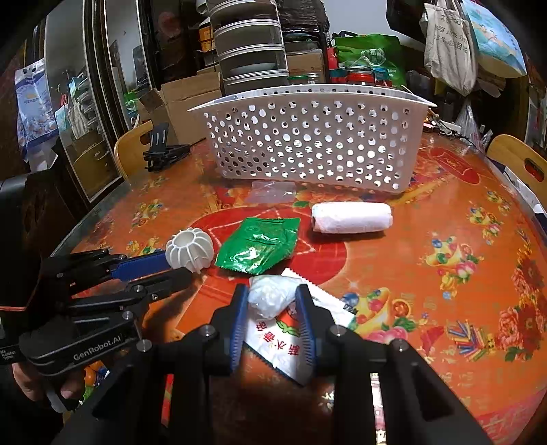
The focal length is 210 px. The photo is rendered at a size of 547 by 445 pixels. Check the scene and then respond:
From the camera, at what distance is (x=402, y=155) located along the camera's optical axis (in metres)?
0.183

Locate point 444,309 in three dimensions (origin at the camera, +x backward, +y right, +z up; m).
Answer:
(-0.119, 0.142, -0.061)

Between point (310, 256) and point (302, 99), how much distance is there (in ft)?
0.507

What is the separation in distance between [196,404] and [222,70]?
0.849 meters

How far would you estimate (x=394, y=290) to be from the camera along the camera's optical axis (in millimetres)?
145

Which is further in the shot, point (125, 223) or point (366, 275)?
point (125, 223)

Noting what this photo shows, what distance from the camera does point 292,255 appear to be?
19.1 centimetres

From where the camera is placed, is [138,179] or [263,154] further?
[138,179]

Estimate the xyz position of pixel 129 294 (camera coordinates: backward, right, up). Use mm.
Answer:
(-108, -89, -38)

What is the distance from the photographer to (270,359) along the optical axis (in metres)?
0.117

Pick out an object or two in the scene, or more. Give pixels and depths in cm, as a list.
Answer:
- white printed sachet (291, 342): 12.2 cm
- crumpled white plastic bag (272, 295): 12.7 cm

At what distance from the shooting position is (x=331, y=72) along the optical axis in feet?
2.775

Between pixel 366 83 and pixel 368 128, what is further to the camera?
pixel 366 83

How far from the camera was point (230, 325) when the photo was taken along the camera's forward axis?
81mm

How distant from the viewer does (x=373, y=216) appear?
0.577 ft

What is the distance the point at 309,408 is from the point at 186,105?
0.642 metres

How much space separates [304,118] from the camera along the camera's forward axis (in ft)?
0.630

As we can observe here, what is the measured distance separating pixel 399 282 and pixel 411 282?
12 millimetres
